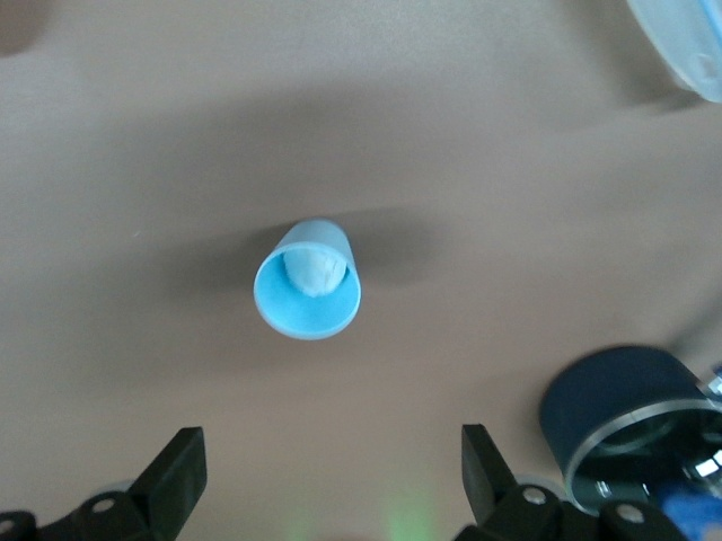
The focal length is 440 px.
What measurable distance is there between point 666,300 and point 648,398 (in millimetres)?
103

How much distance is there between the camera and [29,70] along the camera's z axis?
0.323m

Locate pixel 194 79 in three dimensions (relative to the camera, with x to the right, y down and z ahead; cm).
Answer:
(-12.7, -14.5, 32.6)

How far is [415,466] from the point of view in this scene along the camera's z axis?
0.514 metres

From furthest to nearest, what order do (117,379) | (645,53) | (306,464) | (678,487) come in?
(306,464)
(117,379)
(678,487)
(645,53)

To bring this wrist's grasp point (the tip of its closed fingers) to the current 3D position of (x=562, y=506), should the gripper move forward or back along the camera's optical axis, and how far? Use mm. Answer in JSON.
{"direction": "back", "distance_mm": 63}

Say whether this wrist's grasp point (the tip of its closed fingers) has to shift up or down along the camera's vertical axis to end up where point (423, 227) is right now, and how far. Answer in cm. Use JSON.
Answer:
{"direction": "up", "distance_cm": 9.9}

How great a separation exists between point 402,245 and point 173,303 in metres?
0.224

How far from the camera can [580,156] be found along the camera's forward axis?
0.351 meters

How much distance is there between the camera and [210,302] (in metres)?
0.414

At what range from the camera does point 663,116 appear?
0.338 meters

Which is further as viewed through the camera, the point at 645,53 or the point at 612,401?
the point at 612,401

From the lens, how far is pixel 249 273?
1.311 ft

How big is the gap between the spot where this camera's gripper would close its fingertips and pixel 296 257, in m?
0.226

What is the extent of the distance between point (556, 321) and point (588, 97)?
204 mm

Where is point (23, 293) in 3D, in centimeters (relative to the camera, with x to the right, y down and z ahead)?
(-32.2, 2.0, 40.9)

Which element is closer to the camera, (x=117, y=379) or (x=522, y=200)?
(x=522, y=200)

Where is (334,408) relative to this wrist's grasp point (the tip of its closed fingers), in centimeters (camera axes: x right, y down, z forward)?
(-2.1, 8.8, 31.0)

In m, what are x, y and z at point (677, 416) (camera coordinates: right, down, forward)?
(0.327, 0.150, 0.450)

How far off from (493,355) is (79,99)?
42.6 cm

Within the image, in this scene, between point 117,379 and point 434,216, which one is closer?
point 434,216

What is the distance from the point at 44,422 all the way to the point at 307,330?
36.6 cm

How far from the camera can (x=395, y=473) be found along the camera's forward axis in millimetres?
521

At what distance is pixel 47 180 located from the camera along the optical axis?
360 mm

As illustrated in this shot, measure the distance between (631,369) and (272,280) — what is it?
33.9cm

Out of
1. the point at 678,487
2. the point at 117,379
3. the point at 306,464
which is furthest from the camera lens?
the point at 306,464

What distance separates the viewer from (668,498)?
1.165 ft
